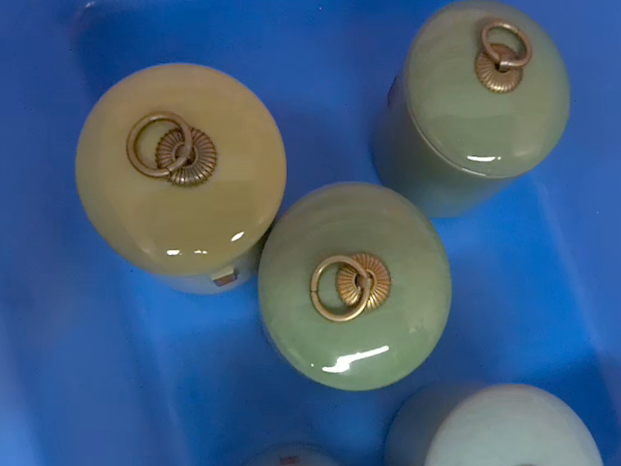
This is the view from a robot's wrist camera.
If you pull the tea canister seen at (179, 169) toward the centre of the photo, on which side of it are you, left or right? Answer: right
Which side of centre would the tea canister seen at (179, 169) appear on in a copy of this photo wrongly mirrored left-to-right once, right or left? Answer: right
